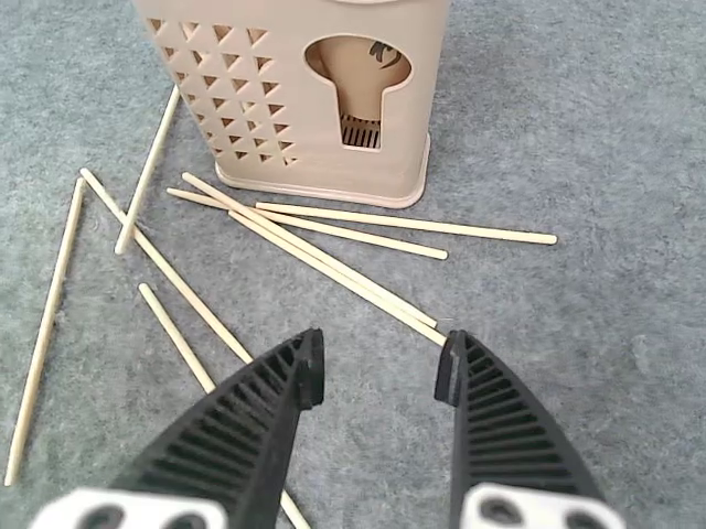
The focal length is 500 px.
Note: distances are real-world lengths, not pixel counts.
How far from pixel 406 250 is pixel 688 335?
171 mm

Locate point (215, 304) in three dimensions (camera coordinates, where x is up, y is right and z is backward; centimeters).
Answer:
(-2.4, -9.1, -30.5)

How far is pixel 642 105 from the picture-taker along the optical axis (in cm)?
36.5

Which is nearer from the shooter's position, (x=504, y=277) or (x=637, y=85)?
(x=504, y=277)

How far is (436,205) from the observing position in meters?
0.332

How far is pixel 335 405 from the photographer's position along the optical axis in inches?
10.93

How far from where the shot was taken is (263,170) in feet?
1.055

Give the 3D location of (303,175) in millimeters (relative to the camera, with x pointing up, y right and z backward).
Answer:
(58, -39, -319)

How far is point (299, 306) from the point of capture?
0.303 m

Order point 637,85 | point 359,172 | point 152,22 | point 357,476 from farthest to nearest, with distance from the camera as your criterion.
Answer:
point 637,85
point 359,172
point 357,476
point 152,22

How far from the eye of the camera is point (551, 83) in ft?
1.233

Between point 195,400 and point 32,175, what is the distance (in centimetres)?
20.7

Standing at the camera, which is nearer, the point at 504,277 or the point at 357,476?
the point at 357,476

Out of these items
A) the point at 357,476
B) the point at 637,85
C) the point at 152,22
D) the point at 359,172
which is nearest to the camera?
the point at 152,22

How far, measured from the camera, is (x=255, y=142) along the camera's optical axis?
0.296 metres

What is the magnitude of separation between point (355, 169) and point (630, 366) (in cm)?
19.6

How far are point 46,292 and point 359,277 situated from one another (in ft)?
0.636

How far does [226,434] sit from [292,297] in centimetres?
21.4

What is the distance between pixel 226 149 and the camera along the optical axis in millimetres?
307

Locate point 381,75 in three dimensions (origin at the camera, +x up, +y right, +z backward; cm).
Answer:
(9.0, 0.8, -23.5)

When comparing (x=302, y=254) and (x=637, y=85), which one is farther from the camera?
(x=637, y=85)

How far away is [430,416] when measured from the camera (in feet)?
0.898

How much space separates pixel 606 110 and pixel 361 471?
301mm
